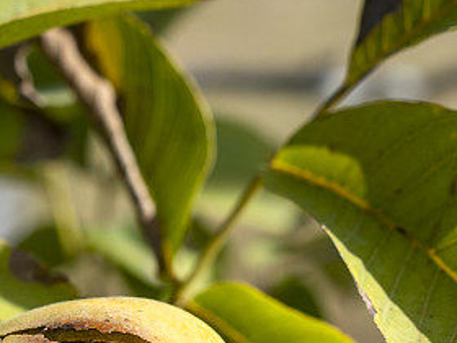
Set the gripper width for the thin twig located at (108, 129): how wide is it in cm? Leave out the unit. 0.4
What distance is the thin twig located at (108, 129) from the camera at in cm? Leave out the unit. 31.8
